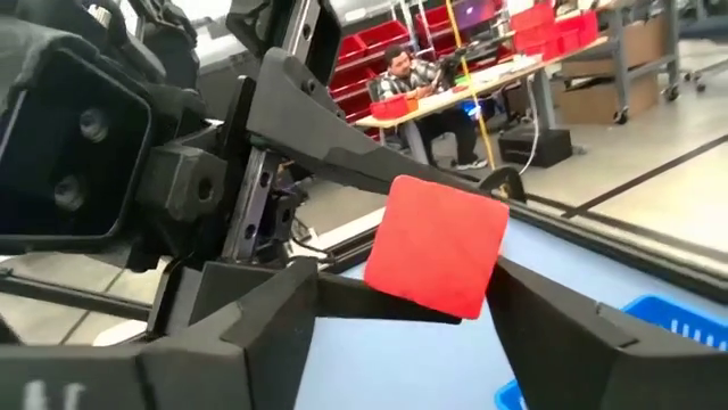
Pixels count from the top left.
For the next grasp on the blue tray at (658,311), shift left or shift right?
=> Should be right.
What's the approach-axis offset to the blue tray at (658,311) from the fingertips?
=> Roughly 5 in ahead of the tips.
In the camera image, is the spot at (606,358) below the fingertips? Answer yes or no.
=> Yes.
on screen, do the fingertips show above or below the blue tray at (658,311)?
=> In the camera image, the fingertips are above the blue tray at (658,311).
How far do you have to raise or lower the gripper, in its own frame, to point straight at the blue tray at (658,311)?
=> You'd move 4 in down.
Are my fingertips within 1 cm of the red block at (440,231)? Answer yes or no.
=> no
